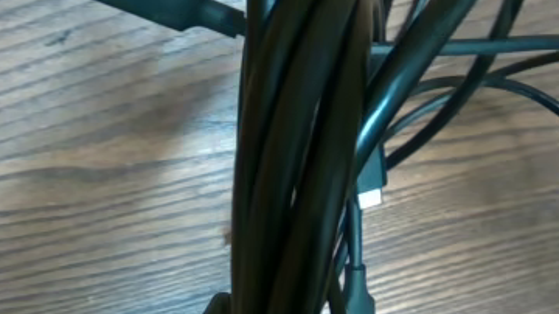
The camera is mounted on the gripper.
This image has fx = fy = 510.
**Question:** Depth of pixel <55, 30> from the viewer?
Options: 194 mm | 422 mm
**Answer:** 194 mm

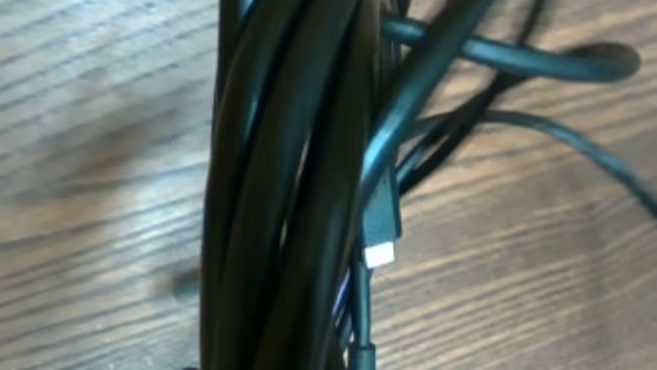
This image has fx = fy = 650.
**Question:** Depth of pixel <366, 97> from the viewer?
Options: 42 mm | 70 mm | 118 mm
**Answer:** 70 mm

